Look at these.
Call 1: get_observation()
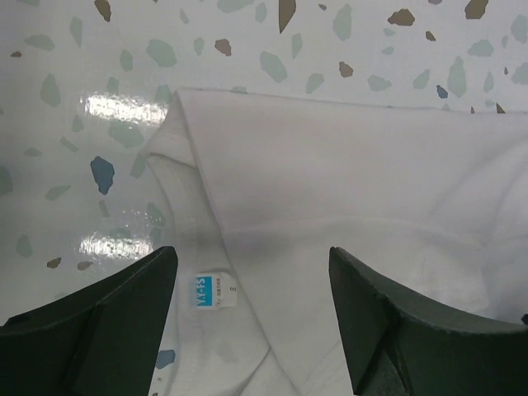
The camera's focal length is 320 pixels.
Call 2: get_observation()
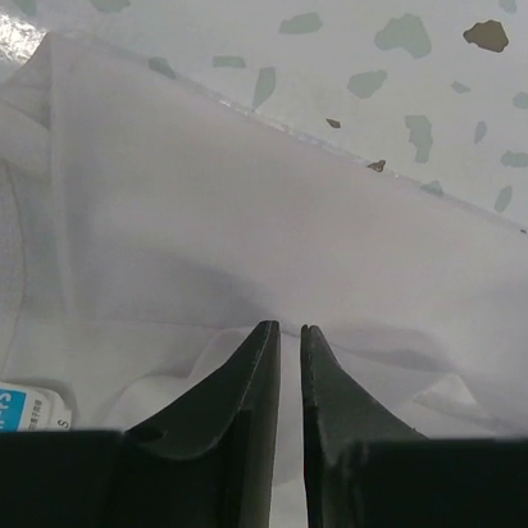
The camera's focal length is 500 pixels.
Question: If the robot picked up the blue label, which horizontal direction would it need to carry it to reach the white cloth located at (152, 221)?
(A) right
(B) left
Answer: (A)

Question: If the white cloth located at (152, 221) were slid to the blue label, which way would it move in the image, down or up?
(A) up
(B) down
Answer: (B)

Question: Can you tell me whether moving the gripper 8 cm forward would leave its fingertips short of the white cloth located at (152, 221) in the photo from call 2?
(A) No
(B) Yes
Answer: (A)

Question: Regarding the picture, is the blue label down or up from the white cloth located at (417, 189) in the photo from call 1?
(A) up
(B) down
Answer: (B)

